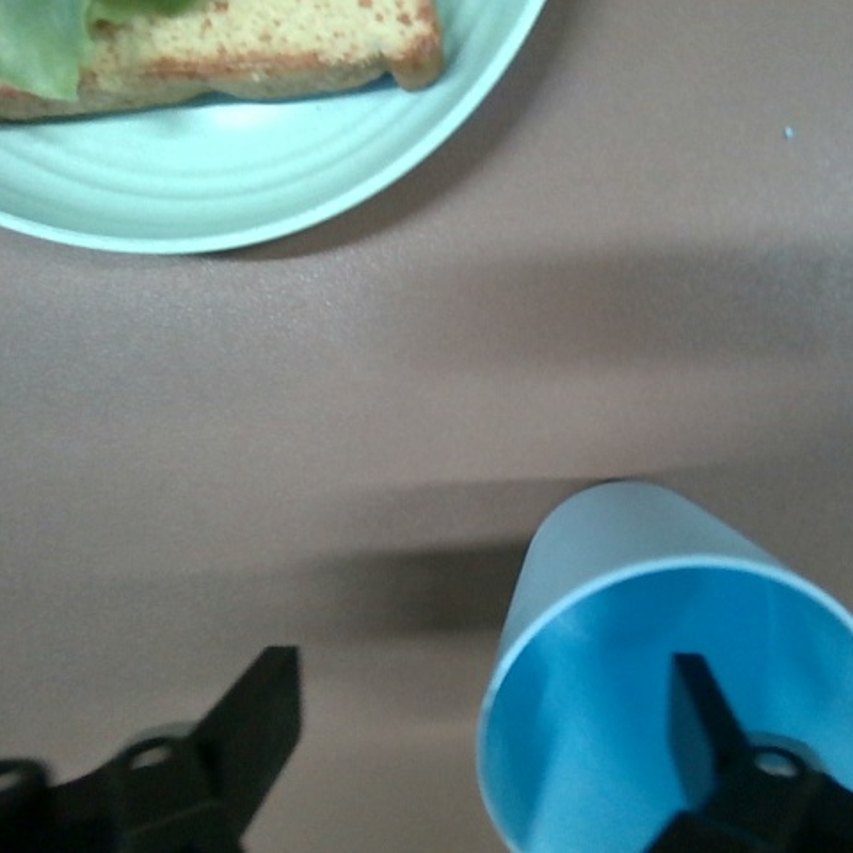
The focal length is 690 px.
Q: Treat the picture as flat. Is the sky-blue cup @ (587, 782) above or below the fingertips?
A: below
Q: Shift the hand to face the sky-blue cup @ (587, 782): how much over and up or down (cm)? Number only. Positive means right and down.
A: [2.4, 2.0]
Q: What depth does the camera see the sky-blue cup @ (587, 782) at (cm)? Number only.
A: 16.2
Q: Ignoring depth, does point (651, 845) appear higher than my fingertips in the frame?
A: no
